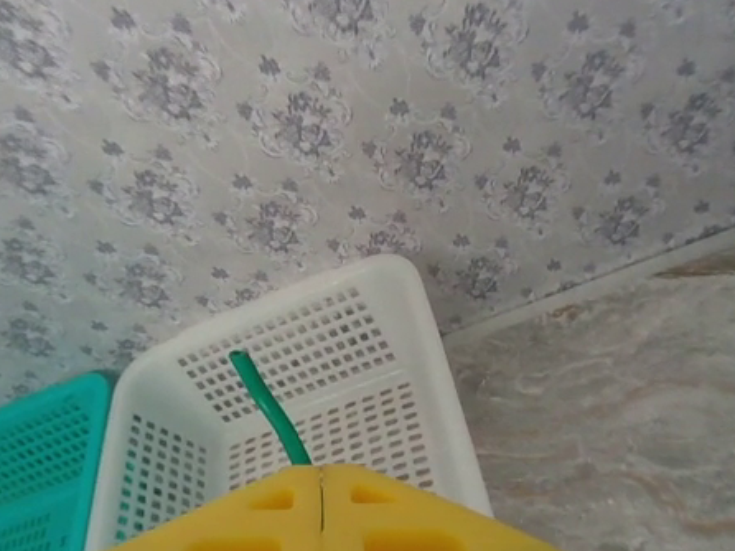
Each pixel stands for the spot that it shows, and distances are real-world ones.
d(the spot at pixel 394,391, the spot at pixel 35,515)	0.38 m
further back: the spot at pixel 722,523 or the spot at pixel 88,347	the spot at pixel 88,347
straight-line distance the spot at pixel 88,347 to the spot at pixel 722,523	0.46 m
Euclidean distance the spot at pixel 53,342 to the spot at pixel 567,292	0.42 m
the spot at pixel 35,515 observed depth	0.60 m
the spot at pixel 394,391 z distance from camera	0.52 m
